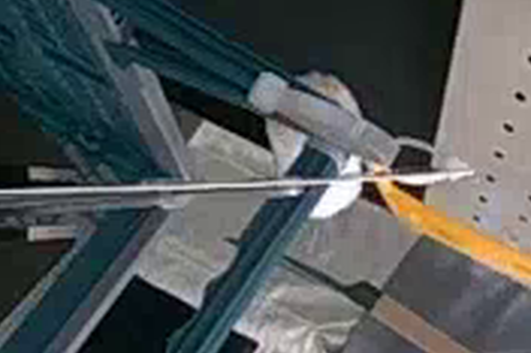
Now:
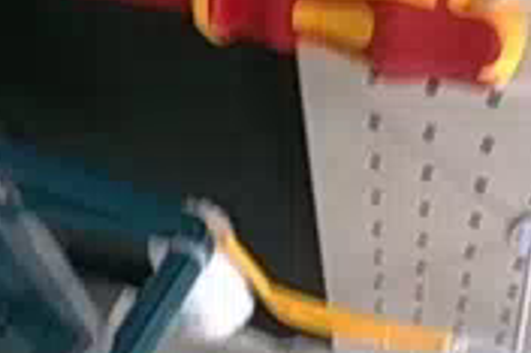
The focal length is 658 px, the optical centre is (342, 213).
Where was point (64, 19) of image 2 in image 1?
out of view
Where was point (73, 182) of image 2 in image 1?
[203, 45]
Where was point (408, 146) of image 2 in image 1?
out of view
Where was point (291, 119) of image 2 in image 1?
out of view
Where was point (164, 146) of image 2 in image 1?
out of view
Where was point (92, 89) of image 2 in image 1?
out of view
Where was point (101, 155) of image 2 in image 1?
out of view
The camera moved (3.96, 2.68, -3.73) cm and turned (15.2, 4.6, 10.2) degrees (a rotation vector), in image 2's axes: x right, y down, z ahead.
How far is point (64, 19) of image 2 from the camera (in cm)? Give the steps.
Same point in image 1: out of view, so can't triangulate
Depth ≈ 37.9 cm
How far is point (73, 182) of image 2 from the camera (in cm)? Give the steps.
Same point in image 1: (203, 45)
Lens distortion: small
With the camera's turn undone = (203, 45) rotated by (-15.2, -4.6, -10.2) degrees = (139, 252)
Parallax in y = 252 - 182 = 70 px
Pixels from centre = 252 - 213 = 39 px
Depth = (focal length × move down - pixels from centre × move ahead) / parallax = (658 × 2.68 - 39 × (-3.73)) / 70 = (1763.44 - (-145.47)) / 70 = 1908.91 / 70 = 27.3 cm
